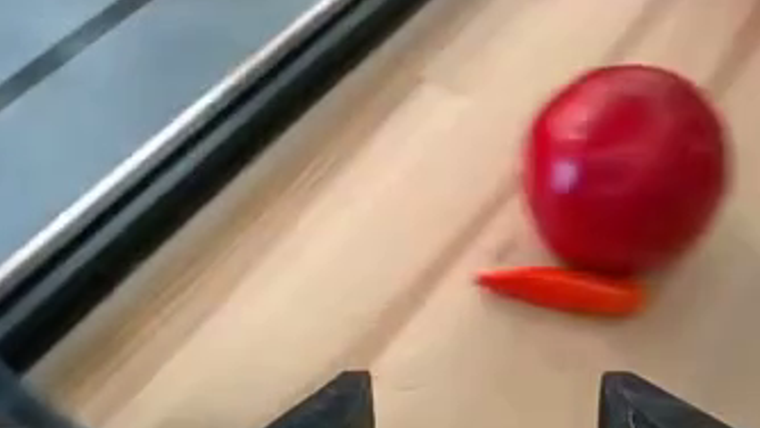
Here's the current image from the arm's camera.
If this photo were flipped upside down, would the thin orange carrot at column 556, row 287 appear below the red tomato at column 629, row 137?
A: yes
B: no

B: no

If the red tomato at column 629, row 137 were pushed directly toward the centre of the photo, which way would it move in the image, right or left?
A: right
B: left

B: left

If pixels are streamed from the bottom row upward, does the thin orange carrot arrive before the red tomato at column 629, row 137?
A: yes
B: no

A: yes

